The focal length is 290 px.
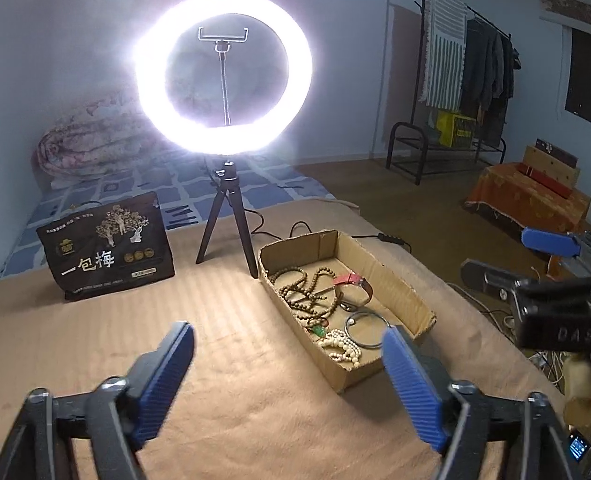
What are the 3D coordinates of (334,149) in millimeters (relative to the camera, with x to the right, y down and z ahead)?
(295, -681, 2084)

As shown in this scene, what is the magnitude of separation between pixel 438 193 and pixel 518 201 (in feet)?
1.922

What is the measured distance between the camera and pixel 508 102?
2.029 m

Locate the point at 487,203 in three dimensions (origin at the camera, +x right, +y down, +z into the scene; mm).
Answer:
(1144, -228, 1438)

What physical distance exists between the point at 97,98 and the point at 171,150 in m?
0.401

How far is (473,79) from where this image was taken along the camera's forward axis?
1.669m

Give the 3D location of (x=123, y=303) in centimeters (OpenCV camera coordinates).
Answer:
(-29.5, 10.8, 42.6)

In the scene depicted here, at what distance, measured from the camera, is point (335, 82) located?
5.880 feet

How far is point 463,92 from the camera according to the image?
1.820 m

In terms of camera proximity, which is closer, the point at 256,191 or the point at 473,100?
the point at 256,191

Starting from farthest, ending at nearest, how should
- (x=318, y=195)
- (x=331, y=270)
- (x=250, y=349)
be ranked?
(x=318, y=195)
(x=331, y=270)
(x=250, y=349)

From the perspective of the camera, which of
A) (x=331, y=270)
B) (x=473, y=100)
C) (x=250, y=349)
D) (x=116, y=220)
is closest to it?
(x=250, y=349)

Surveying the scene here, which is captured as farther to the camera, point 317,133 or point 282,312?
point 317,133

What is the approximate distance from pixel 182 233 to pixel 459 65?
2212 millimetres

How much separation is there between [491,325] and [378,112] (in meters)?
2.033

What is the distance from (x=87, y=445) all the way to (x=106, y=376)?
11.0 centimetres

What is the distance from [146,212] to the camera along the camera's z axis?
0.443 meters

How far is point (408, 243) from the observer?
1.248 meters

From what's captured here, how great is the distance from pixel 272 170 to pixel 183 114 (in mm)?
639

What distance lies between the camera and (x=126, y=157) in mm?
978

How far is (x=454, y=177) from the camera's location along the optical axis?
6.693ft

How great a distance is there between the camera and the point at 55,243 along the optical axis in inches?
14.52

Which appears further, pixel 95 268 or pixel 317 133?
pixel 317 133
